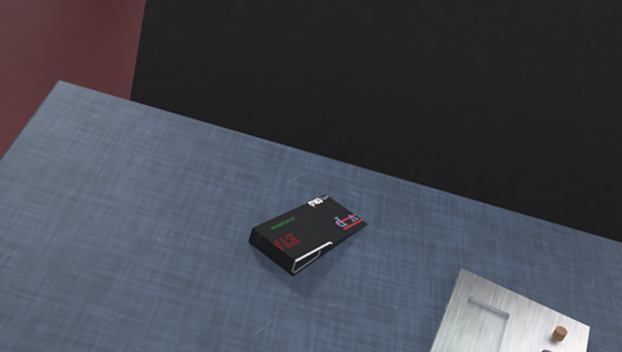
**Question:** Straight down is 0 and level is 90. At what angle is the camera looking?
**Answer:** 54°.

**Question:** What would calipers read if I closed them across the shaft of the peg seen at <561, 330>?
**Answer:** 0.8 centimetres.

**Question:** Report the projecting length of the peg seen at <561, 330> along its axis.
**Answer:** 0.7 centimetres.

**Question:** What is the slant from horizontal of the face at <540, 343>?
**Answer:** 0°.

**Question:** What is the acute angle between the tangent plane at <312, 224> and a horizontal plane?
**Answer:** 8°.

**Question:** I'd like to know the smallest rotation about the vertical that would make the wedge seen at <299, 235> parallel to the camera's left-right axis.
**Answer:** 52°.

